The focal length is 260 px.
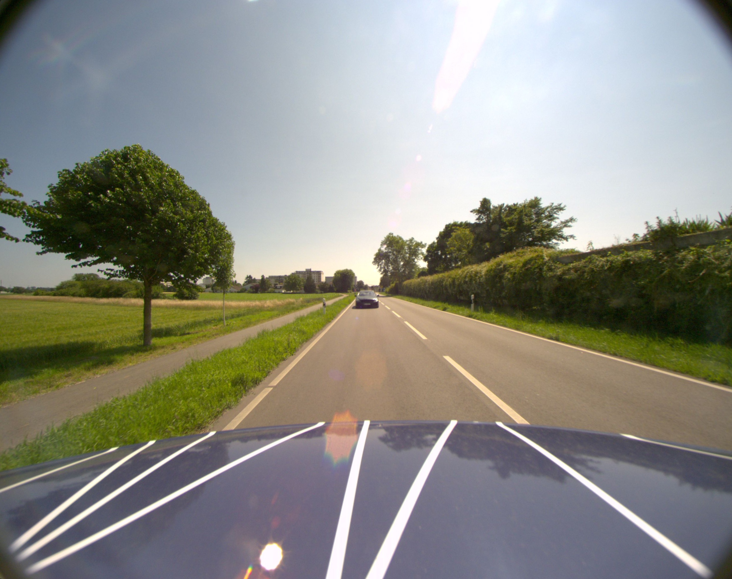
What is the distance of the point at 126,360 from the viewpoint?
30.0 feet

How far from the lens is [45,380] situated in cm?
683

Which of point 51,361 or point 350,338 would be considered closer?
point 350,338

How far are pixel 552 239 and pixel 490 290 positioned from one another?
14.5 m

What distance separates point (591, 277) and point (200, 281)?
50.8 feet

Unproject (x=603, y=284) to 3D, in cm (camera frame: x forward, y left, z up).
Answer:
(796, -731, 24)

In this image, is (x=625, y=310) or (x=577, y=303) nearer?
(x=625, y=310)

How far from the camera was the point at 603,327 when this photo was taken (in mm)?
8102

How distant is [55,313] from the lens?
98.9 ft

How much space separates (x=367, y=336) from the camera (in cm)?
896

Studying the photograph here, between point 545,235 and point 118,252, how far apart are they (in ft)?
92.1

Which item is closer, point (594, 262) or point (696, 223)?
point (696, 223)

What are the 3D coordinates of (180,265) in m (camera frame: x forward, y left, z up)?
(10.04, 7.32, 1.05)

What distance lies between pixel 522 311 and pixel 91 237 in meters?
17.7

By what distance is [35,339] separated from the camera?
44.0 ft

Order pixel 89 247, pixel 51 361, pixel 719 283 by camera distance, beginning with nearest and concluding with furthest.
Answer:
pixel 719 283
pixel 89 247
pixel 51 361

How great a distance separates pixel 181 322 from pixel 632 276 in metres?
23.8

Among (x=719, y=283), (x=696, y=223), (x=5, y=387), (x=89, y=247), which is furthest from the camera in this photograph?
(x=89, y=247)

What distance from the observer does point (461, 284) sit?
20.0 meters

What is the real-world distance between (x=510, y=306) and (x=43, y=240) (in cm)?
1988

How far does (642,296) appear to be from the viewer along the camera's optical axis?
6.89 m

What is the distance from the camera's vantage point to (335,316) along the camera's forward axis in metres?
14.9

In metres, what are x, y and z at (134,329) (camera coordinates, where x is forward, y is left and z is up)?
(15.22, 13.79, -2.21)
